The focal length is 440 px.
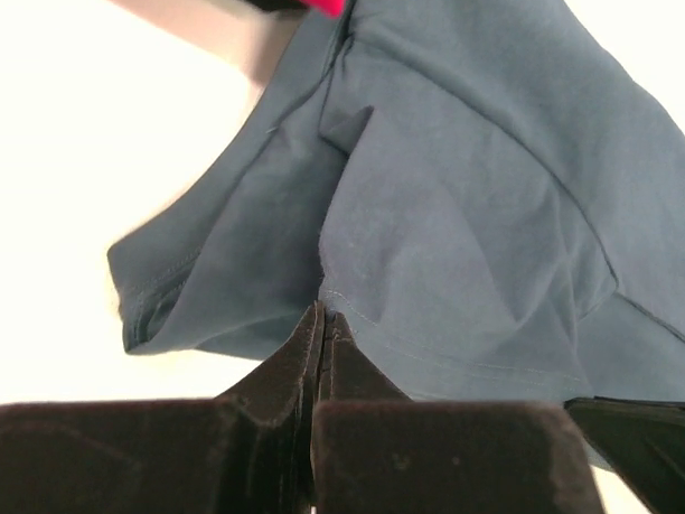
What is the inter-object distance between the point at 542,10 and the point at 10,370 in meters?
0.29

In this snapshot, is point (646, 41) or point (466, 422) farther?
point (646, 41)

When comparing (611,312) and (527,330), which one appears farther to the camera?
(611,312)

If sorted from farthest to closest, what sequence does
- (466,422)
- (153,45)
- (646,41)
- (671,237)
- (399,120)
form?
(671,237)
(646,41)
(399,120)
(153,45)
(466,422)

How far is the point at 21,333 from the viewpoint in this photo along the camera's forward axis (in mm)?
178

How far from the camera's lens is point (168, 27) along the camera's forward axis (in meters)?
0.18

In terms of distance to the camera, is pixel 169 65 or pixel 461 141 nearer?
pixel 169 65

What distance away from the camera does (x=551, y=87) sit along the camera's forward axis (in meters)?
0.23

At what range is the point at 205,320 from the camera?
18.3 cm

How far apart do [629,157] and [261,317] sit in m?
0.24

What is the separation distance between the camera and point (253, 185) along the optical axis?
191 millimetres

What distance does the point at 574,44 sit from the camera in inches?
8.85

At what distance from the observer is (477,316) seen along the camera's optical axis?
23.4 cm

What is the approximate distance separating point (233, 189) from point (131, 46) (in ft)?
0.22

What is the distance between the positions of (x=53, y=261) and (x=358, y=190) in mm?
130

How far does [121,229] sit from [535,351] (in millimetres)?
228

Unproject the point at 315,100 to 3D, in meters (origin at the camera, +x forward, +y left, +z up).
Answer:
(0.199, 0.012, 0.071)

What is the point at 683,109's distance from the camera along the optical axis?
29.2cm

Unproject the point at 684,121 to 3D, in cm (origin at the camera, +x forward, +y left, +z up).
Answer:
(29.4, -23.3, 9.2)

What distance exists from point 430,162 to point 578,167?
97mm

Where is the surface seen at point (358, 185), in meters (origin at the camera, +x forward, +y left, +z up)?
(0.199, -0.007, 0.032)

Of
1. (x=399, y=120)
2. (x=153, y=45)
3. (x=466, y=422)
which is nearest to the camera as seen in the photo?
(x=466, y=422)

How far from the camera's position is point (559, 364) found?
0.853ft
